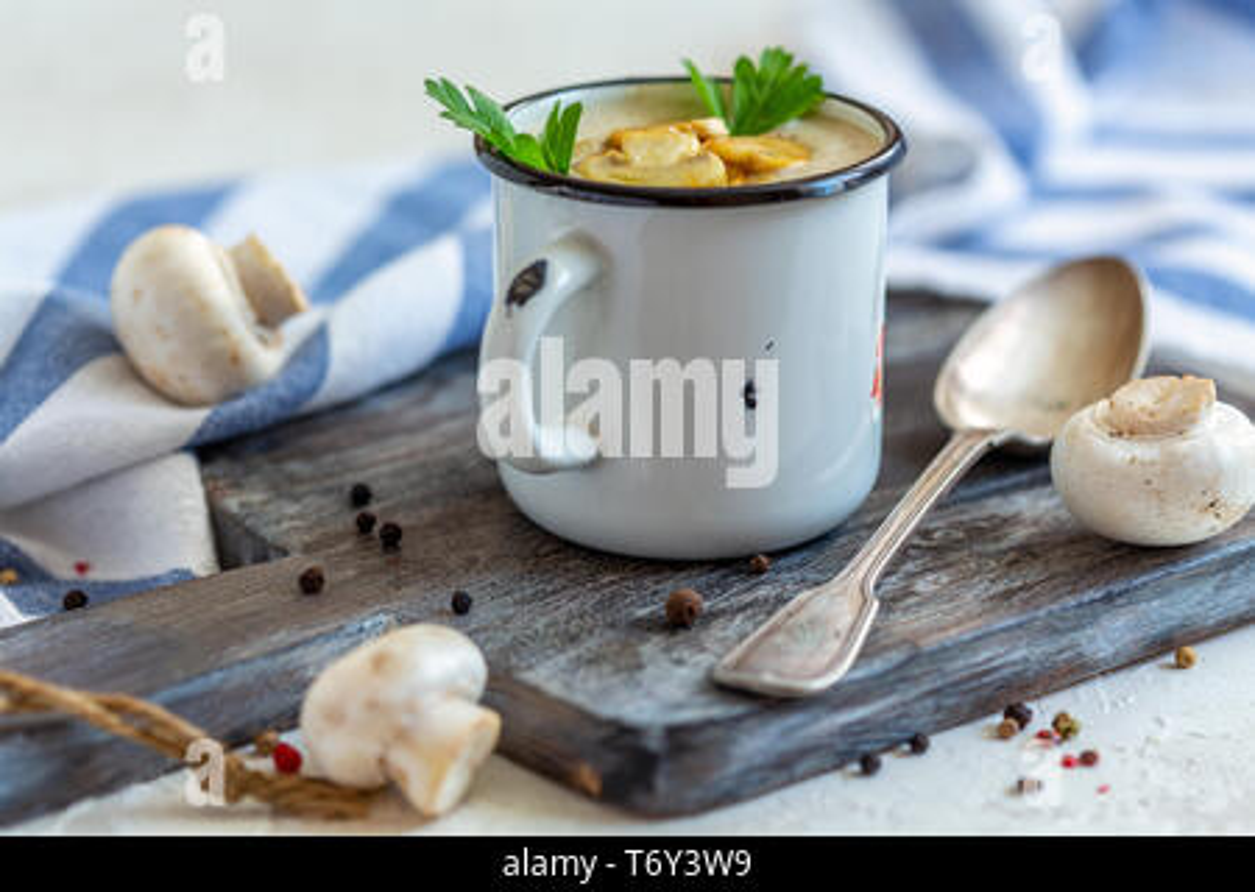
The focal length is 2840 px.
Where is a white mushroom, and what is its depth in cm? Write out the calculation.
Pixel: (402, 717)
Edge pixels: (302, 728), (492, 712)
Apparent span = √((492 − 302)² + (728 − 712)²) = 191 px
Physical span ≈ 3.4 cm
Depth = focal length × physical span / apparent span = 2840 × 3.4 / 191 = 50.6 cm
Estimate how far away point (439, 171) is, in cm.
80.5
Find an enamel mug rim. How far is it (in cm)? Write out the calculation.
Pixel: (715, 193)
Edge pixels: (481, 160), (899, 160)
Apparent span = 899 − 481 = 418 px
Physical span ≈ 8.0 cm
Depth = focal length × physical span / apparent span = 2840 × 8.0 / 418 = 54.4 cm
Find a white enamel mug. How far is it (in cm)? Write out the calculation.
Pixel: (690, 308)
Edge pixels: (550, 531), (868, 107)
Apparent span = √((868 − 550)² + (531 − 107)²) = 530 px
Physical span ≈ 10.3 cm
Depth = focal length × physical span / apparent span = 2840 × 10.3 / 530 = 55.2 cm
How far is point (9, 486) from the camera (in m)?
0.609
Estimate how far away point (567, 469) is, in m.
0.556
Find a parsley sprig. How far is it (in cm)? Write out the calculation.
Pixel: (503, 126)
Edge pixels: (428, 93), (573, 149)
Apparent span = √((573 − 428)² + (149 − 93)²) = 155 px
Physical span ≈ 3.0 cm
Depth = focal length × physical span / apparent span = 2840 × 3.0 / 155 = 55.0 cm
